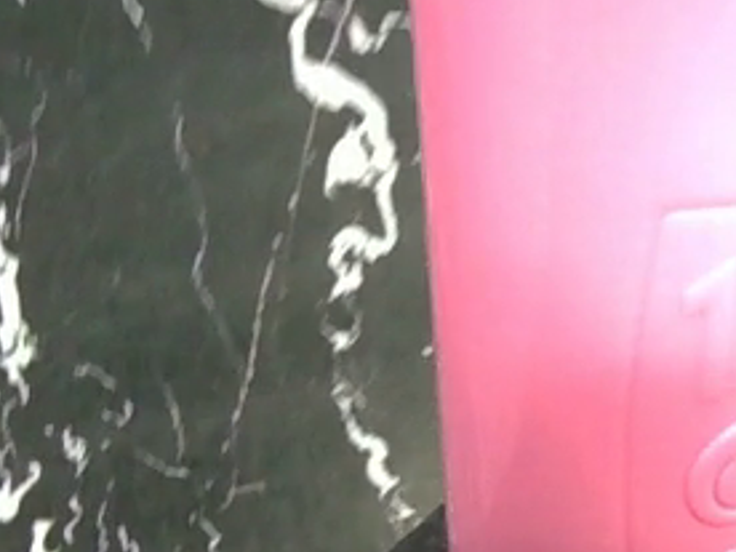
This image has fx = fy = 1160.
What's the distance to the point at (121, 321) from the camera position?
around 39.5cm
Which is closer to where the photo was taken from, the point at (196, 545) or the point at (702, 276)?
the point at (702, 276)
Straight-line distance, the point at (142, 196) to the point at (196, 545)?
around 11.5cm
